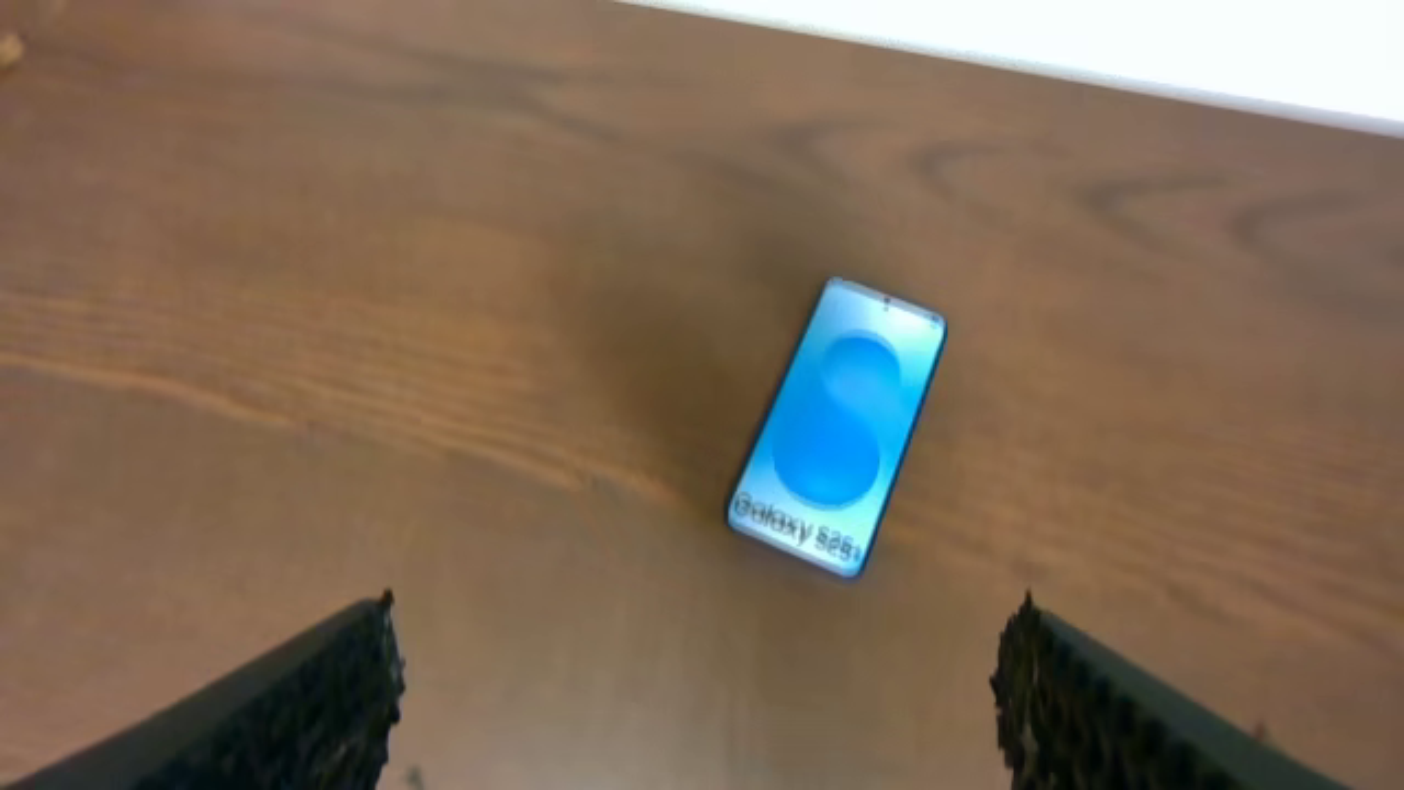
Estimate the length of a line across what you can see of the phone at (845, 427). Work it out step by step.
True size ≈ 7.4 cm
Endpoints: (773, 401), (905, 450)
Apparent size = √((905 − 773)² + (450 − 401)²) = 141 px
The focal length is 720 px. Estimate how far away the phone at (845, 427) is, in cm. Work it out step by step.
Depth = focal length × true size ÷ apparent size = 720 × 7.4 ÷ 141 = 37.8 cm
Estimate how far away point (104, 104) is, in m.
0.46
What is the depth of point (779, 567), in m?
0.36
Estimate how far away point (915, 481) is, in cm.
37.7
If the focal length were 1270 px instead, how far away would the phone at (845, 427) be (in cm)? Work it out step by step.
Depth = focal length × true size ÷ apparent size = 1270 × 7.4 ÷ 141 = 66.7 cm
